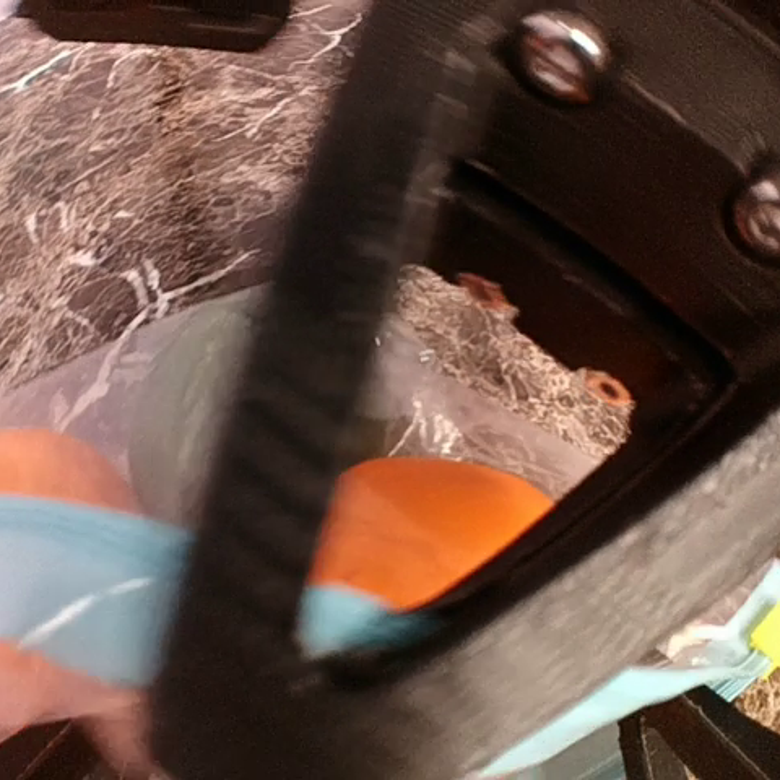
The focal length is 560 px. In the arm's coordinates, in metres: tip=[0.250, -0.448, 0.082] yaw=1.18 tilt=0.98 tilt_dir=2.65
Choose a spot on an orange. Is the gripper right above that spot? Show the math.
Orange: pixel (413, 524)
Spot straight below the gripper: (386, 687)
Gap right in the image: about 0.005 m
Gap up in the image: about 0.032 m
Image right, in the arm's axes = (cos(yaw), sin(yaw)) = (cos(1.18), sin(1.18)) = (0.381, 0.925)
Image up, in the arm's axes = (-sin(yaw), cos(yaw)) = (-0.925, 0.381)
Move = gap right * image right + gap up * image up = 0.005 * (0.381, 0.925) + 0.032 * (-0.925, 0.381) = (-0.028, 0.017) m
New position = tip + move = (0.250, -0.448) + (-0.028, 0.017) = (0.222, -0.431) m
Length of the move = sqrt((-0.028)^2 + 0.017^2) = 0.033 m
Lined up (within 0.02 m)? 0.033 >= 0.02, so no
